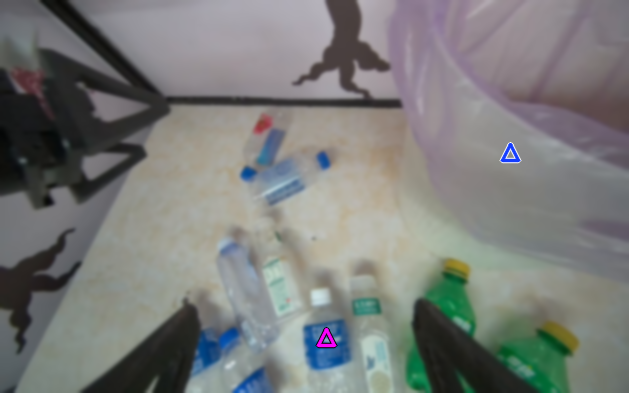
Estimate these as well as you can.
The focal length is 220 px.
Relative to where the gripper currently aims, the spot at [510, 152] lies 4.1 inches to the right and 2.0 inches up.
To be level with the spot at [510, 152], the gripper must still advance 1.7 inches.
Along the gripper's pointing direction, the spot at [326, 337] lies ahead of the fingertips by 4.5 inches.
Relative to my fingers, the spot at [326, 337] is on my right.
